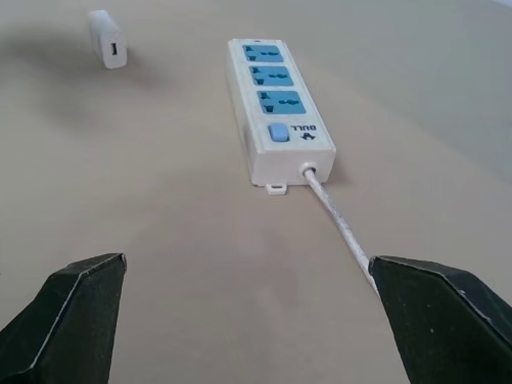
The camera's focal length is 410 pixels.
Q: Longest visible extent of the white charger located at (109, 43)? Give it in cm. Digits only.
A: 5.3
